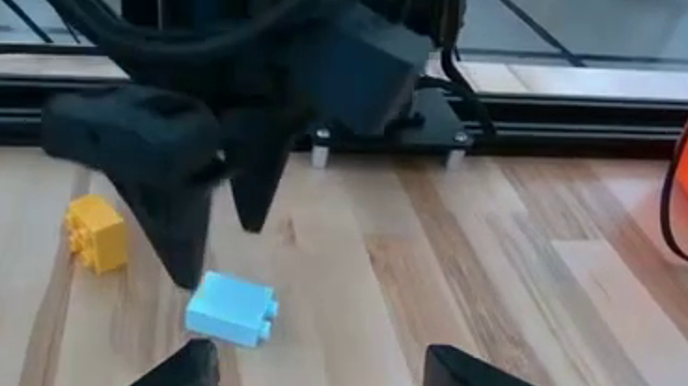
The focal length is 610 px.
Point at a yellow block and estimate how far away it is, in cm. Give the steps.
Pixel: (96, 232)
Endpoints: (93, 194), (99, 274)
Apparent size = √((99 - 93)² + (274 - 194)²) = 80 px
Real size ≈ 4.6 cm
Depth = focal length × real size / apparent size = 610 × 4.6 / 80 = 35.1 cm
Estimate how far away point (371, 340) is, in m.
0.33
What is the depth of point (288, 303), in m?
0.34
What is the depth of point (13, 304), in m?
0.32
